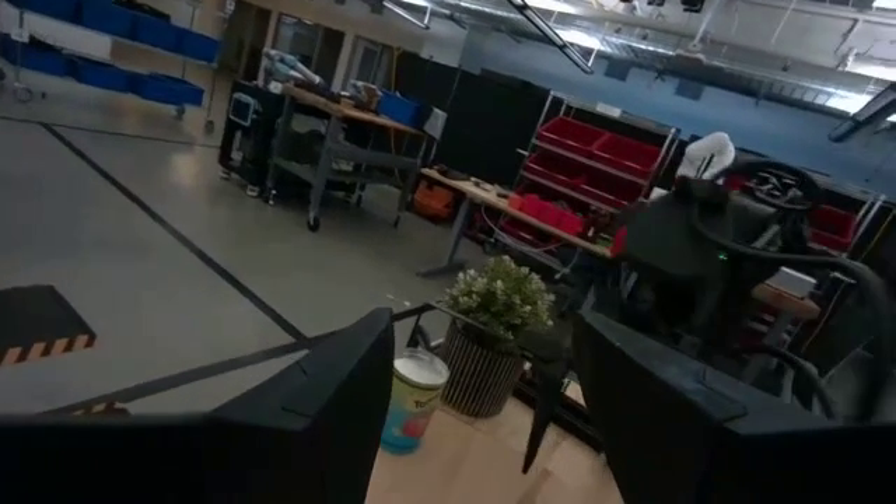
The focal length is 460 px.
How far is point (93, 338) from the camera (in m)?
1.78
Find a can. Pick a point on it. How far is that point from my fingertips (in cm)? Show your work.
Where the fingertips would meet: at (492, 335), depth ~ 11.0 cm
Can: at (417, 368), depth ~ 49.7 cm
Forward = object depth - fingertip depth = 49.7 - 11.0 = 38.7 cm
Right of the fingertips ~ -4.6 cm
Down from the fingertips ~ 10.4 cm
Total distance = sqrt(forward**2 + right**2 + down**2) = sqrt(38.7**2 + (-4.6)**2 + 10.4**2) = 40.3 cm
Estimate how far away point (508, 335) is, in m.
0.65
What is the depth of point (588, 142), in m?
4.45
